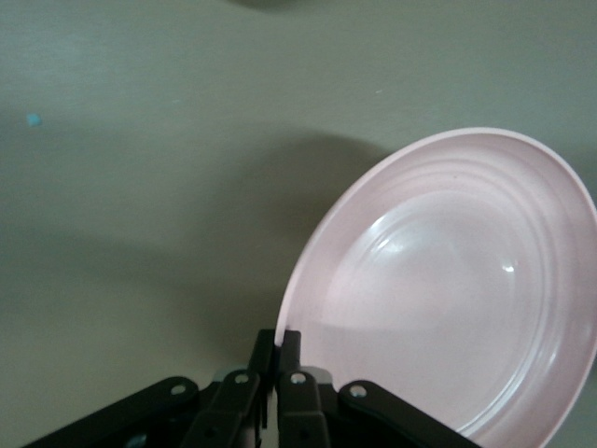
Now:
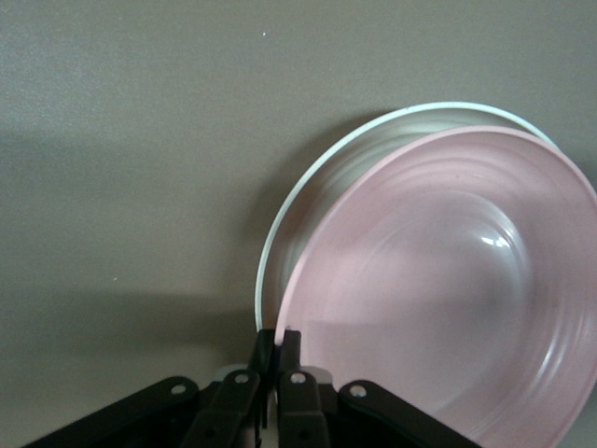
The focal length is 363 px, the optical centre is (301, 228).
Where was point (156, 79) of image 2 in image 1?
[304, 117]
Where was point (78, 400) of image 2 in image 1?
[221, 326]
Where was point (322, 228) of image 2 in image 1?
moved
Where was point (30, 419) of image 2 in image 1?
[189, 334]
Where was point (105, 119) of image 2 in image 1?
[269, 140]
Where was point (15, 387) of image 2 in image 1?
[184, 311]
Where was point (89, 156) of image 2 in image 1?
[255, 163]
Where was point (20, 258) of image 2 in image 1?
[202, 225]
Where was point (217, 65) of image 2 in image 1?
[345, 111]
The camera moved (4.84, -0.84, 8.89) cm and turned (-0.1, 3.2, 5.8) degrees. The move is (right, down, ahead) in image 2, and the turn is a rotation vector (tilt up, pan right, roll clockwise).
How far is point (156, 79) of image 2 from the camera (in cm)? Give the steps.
In image 1: (304, 117)
Lens distortion: small
Corrected for the turn = (304, 117) rotated by (0.1, -3.2, -5.8) degrees = (272, 117)
Disparity in x = 272 - 156 = 116 px
Pixels from centre = 272 - 301 = -29 px
Depth = (focal length * move right - pixels from centre * move ahead) / disparity = (363 * 4.84 - (-29) * 8.89) / 116 = (1756.92 - (-257.81)) / 116 = 2014.73 / 116 = 17.4 cm
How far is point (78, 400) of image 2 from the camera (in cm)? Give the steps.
In image 1: (221, 326)
Lens distortion: small
Corrected for the turn = (221, 326) rotated by (0.1, -3.2, -5.8) degrees = (210, 335)
Disparity in x = 210 - 78 = 132 px
Pixels from centre = 210 - 301 = -91 px
Depth = (focal length * move right - pixels from centre * move ahead) / disparity = (363 * 4.84 - (-91) * 8.89) / 132 = (1756.92 - (-808.99)) / 132 = 2565.91 / 132 = 19.4 cm
